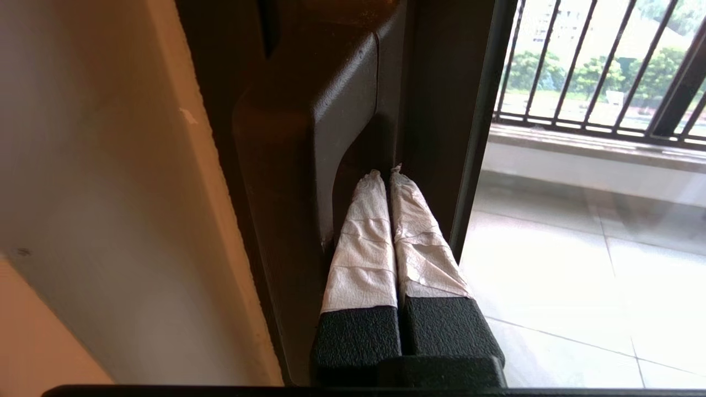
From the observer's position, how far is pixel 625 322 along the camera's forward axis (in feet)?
4.181

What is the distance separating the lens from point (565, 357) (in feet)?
3.907

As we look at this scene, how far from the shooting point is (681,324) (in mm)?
1255

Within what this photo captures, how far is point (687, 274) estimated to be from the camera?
4.626ft

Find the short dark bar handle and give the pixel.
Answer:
[309, 138]

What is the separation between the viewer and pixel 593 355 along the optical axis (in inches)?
46.95

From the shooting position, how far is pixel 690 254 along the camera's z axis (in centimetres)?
147.8

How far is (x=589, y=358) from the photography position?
118.5 cm

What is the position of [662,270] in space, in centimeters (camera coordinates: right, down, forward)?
(125.3, 26.9, 143.4)

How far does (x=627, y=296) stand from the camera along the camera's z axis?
4.446ft
